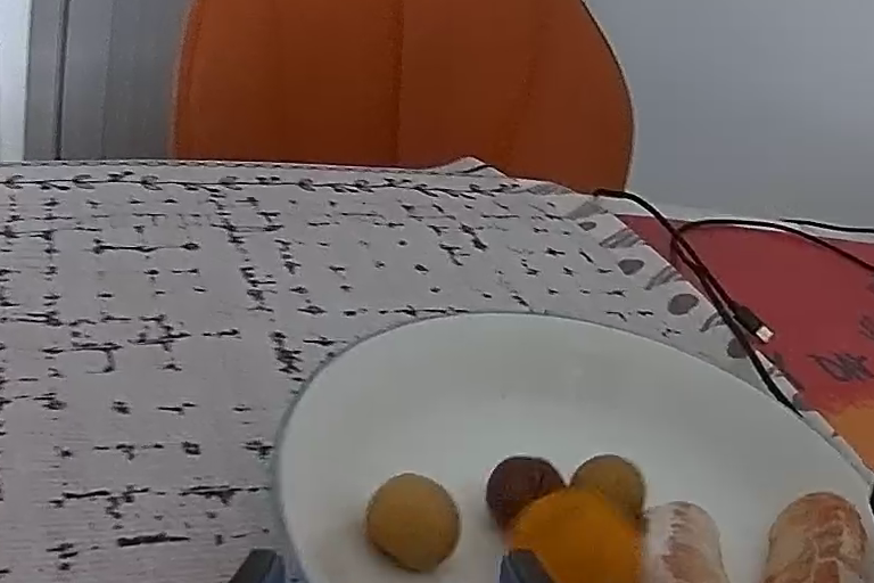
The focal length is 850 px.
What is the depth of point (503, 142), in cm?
81.4
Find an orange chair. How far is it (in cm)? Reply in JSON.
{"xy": [405, 54], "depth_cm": 77.3}
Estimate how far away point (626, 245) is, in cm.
48.1
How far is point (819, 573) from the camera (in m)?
0.233
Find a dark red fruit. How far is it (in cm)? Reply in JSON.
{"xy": [525, 489], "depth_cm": 25.1}
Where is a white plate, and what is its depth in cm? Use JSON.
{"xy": [644, 384], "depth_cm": 30.9}
